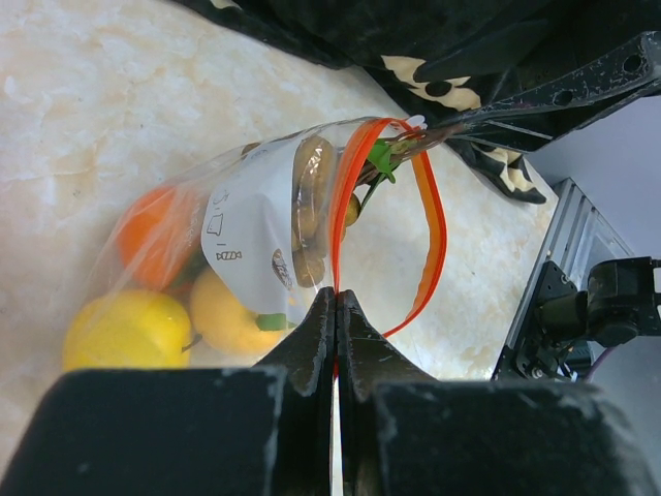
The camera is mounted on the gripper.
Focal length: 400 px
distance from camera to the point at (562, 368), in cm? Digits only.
53

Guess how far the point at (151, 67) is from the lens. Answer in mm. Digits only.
391

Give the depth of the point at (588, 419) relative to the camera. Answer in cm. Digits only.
3

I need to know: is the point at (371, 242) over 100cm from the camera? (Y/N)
N

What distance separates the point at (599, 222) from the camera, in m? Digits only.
0.73

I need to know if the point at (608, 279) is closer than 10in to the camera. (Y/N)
N

